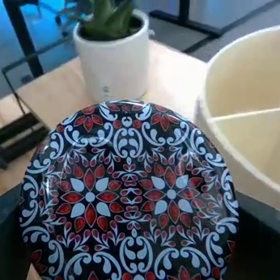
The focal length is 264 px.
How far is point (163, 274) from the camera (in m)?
0.067
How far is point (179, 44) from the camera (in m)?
2.036
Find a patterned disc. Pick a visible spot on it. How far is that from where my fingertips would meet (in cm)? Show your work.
Where the fingertips would meet: at (127, 190), depth ≈ 10.9 cm
Patterned disc: at (126, 194), depth ≈ 7.3 cm
Ahead = object depth - fingertip depth = 7.3 - 10.9 = -3.6 cm
Right of the fingertips ≈ -0.4 cm
Down from the fingertips ≈ -0.5 cm
Straight-line distance = √(ahead² + right² + down²) = √((-3.6)² + (-0.4)² + (-0.5)²) = 3.7 cm
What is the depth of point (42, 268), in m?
0.068
